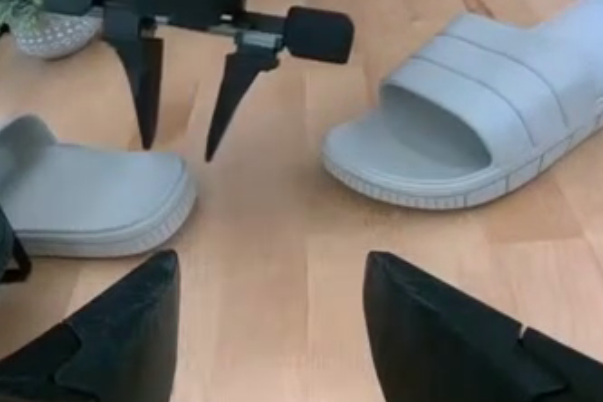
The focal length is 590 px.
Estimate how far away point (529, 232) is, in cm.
30.7
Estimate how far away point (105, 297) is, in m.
0.083
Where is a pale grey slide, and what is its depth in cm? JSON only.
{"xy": [504, 93], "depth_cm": 31.5}
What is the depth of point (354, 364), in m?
0.270
